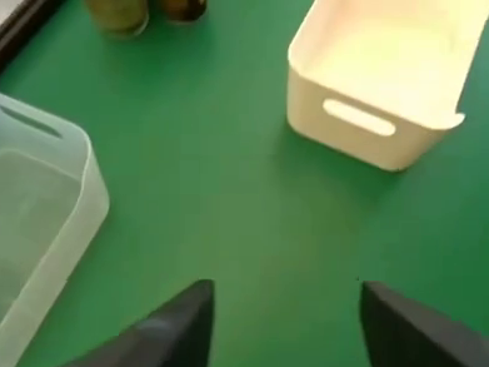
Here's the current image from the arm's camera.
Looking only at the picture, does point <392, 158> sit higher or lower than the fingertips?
Point <392, 158> is higher in the picture.
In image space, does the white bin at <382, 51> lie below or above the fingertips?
The white bin at <382, 51> appears above the fingertips in the 2D image.
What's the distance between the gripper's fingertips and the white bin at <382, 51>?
It measures 369 millimeters.
